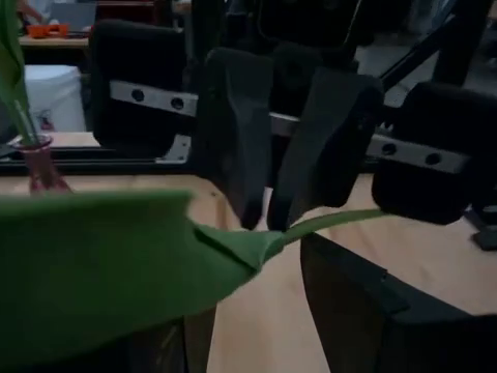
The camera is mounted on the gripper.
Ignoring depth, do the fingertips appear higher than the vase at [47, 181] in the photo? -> no
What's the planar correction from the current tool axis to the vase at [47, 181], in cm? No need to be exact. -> left: 20 centimetres; down: 5 centimetres
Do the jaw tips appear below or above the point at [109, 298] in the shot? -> above
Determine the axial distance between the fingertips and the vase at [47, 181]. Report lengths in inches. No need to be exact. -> 9 inches
